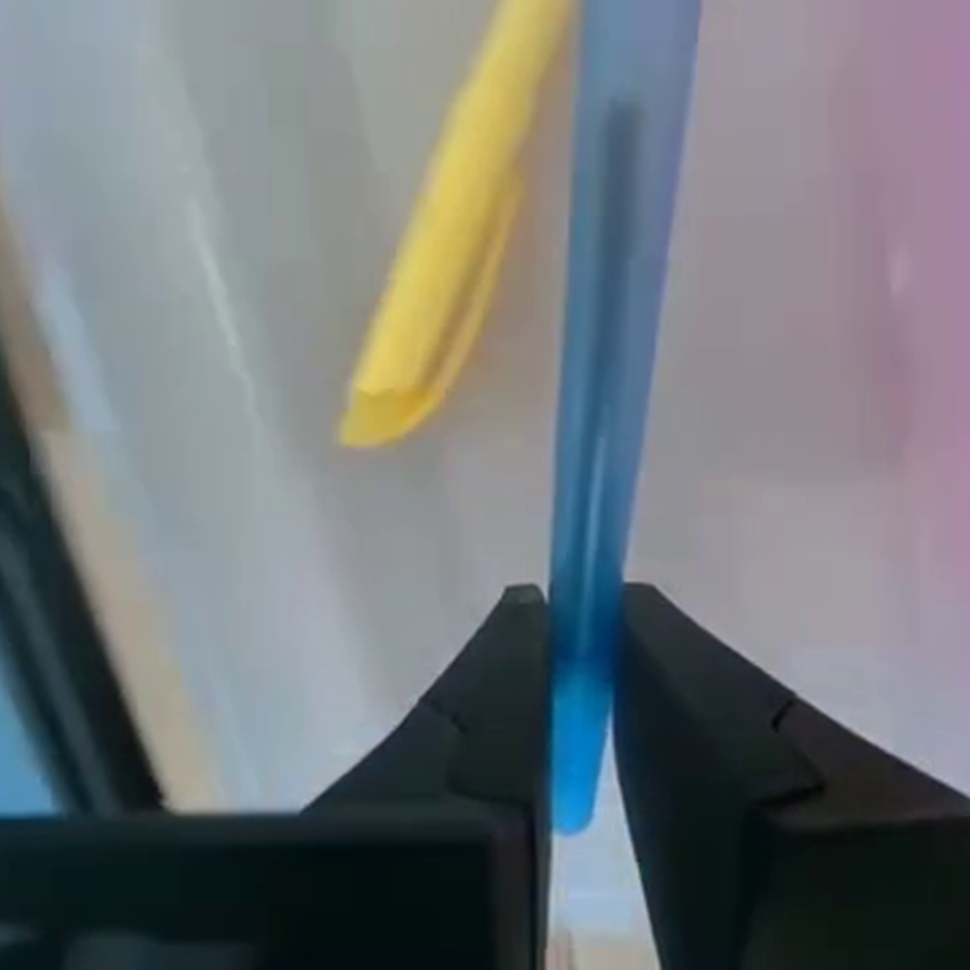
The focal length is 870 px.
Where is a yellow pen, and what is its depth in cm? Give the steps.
Pixel: (437, 297)
Edges: (416, 207), (507, 240)
Size in pixels = √((507 − 416)² + (240 − 207)²) = 97 px
Physical size ≈ 1.6 cm
Depth = focal length × physical size / size in pixels = 870 × 1.6 / 97 = 14.4 cm
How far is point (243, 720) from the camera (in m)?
0.202
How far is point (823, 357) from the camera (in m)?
0.145
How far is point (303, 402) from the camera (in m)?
0.171
